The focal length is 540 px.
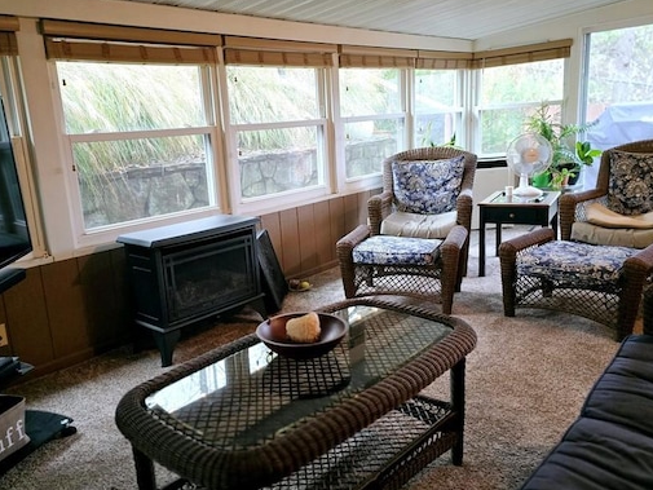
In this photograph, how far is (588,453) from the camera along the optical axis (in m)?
1.34

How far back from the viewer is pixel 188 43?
3.21 m

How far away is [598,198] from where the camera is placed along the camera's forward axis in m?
3.83

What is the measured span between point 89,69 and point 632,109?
4.69m

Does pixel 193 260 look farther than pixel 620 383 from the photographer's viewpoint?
Yes

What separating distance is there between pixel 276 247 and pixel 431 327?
7.31ft

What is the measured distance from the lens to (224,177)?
3.66m

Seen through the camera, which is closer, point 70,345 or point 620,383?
point 620,383

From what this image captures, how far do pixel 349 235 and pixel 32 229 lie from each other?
193 centimetres

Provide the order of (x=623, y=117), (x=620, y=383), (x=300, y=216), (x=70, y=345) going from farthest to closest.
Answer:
(x=623, y=117), (x=300, y=216), (x=70, y=345), (x=620, y=383)

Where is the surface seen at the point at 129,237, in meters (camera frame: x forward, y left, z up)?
(2.89, 1.06, 0.04)

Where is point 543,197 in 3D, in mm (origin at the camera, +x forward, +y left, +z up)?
(3994, -1550, 343)

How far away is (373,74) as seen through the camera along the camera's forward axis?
16.0 ft

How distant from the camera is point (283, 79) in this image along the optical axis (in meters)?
4.10

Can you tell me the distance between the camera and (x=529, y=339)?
9.92 ft

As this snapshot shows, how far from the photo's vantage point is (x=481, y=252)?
408cm

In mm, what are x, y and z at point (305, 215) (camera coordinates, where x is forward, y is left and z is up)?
(4275, 166, 234)

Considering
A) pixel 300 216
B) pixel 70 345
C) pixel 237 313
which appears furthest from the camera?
pixel 300 216

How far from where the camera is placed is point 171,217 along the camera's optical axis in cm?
339

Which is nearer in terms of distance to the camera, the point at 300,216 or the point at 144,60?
the point at 144,60

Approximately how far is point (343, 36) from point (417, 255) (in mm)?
1998

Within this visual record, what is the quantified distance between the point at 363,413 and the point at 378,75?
4044 mm

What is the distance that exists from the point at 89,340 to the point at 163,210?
916 mm
